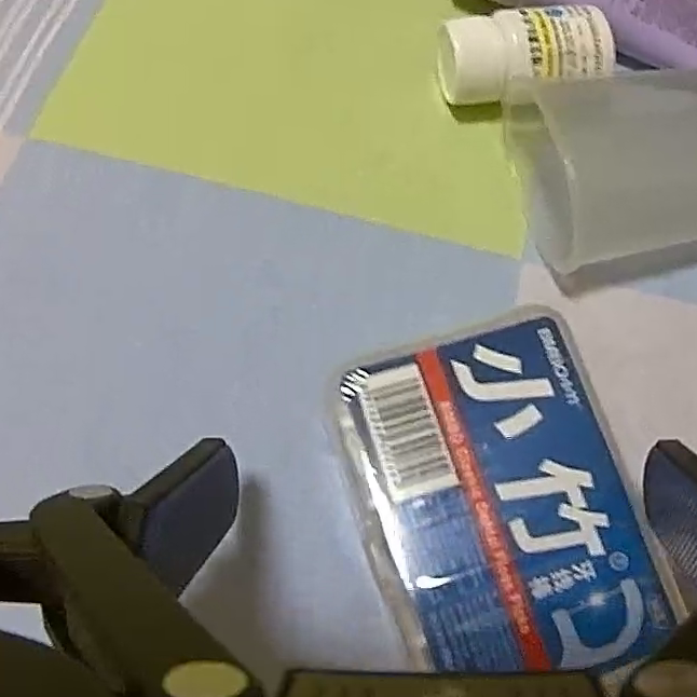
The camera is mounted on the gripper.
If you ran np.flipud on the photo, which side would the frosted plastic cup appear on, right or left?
right

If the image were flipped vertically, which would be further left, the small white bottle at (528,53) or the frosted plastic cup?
the small white bottle

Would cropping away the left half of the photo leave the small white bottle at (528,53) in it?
yes

